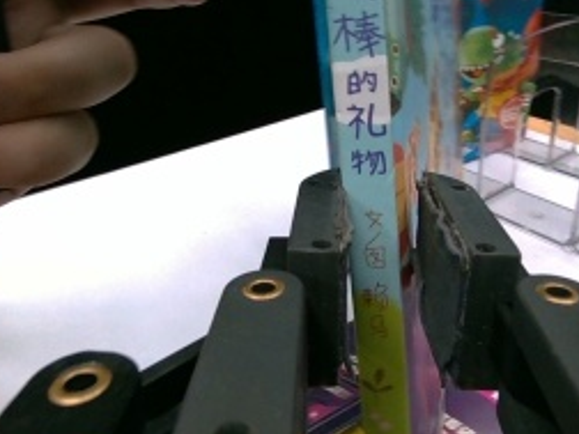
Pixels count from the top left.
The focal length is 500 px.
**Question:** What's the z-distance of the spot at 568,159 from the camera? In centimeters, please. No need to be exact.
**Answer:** Close to 42 centimeters.

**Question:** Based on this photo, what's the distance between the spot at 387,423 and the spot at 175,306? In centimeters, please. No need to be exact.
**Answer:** Around 25 centimeters, point to point.

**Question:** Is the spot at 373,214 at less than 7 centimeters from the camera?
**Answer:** No

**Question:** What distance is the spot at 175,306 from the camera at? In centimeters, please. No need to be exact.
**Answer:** That's 33 centimeters.

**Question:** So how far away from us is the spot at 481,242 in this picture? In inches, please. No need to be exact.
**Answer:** 3 inches.

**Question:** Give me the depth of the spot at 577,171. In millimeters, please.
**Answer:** Somewhere near 405 millimeters.

